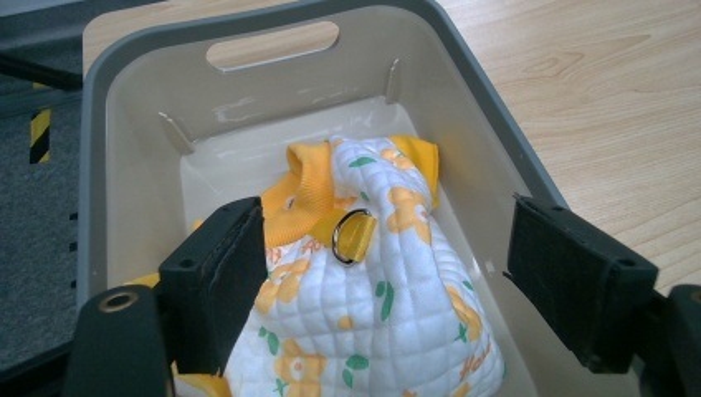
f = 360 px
| depth of the orange strap at pixel column 309, row 194 | 20 cm |
| closer: the spot at pixel column 23, row 68 or the spot at pixel column 144, row 166 | the spot at pixel column 144, row 166 |
| the white quilted cloth bag at pixel column 372, row 331 range from camera | 14 cm |
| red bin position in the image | not in the image |
| grey bin (x, y) | column 488, row 124 |
